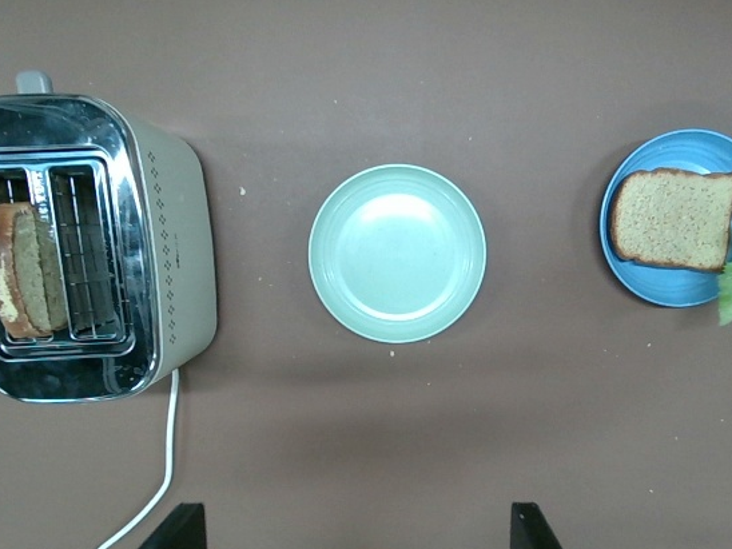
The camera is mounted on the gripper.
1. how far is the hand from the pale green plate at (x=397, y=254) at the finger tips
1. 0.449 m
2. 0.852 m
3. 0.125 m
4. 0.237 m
1. 0.449 m
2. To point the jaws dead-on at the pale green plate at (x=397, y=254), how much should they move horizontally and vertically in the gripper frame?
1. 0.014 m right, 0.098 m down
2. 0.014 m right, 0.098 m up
2. 0.014 m right, 0.098 m up
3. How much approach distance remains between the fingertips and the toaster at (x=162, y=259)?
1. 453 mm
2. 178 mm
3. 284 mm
3. 284 mm
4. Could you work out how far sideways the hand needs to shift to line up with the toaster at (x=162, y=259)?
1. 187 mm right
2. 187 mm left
2. 187 mm left
